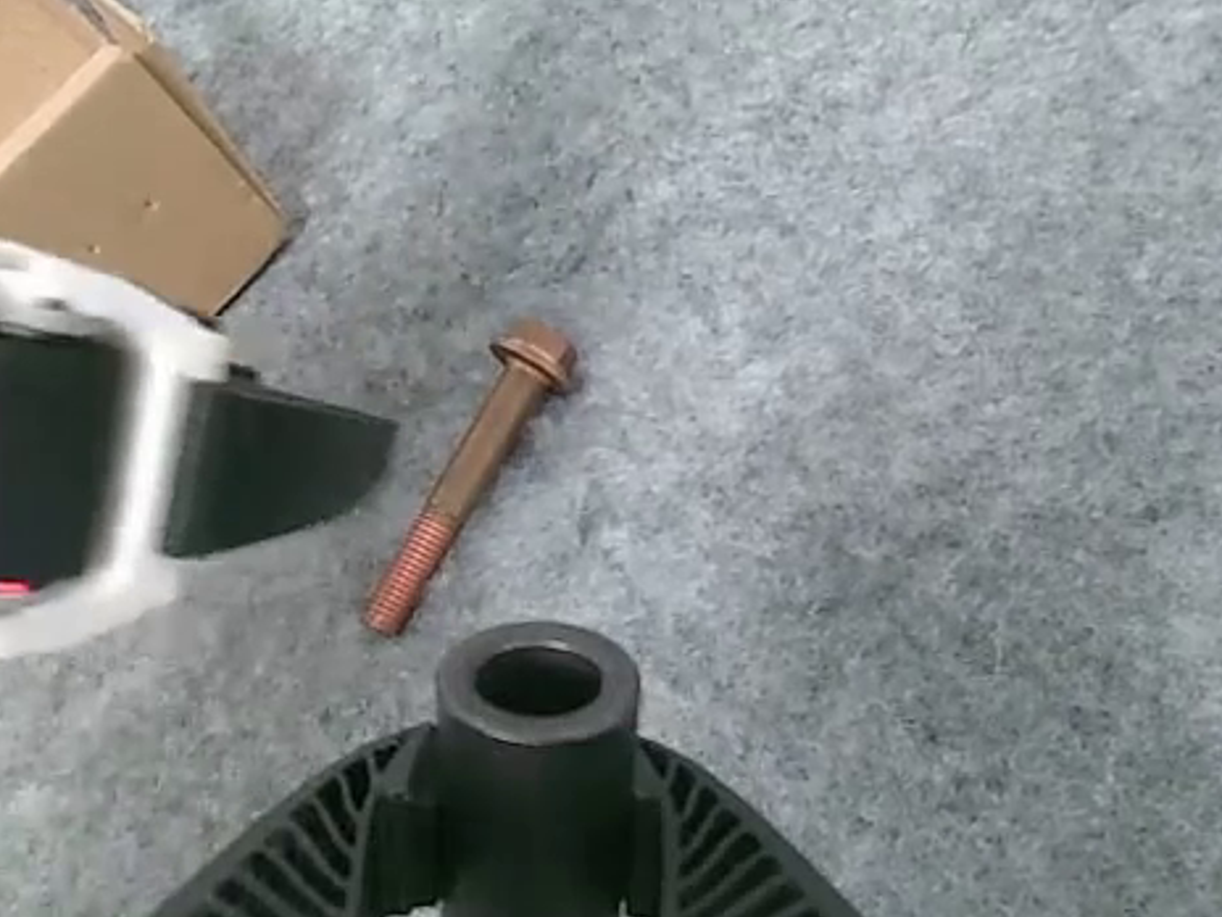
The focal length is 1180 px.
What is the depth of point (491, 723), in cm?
11.2
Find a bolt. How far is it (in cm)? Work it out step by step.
Pixel: (538, 359)
Edges: (397, 633), (550, 326)
Span in the image = √((550 − 397)² + (633 − 326)²) = 343 px
Real span ≈ 7.4 cm
Distance = focal length × real span / span in the image = 1180 × 7.4 / 343 = 25.5 cm
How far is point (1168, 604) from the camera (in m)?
0.212
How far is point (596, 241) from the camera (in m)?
0.279
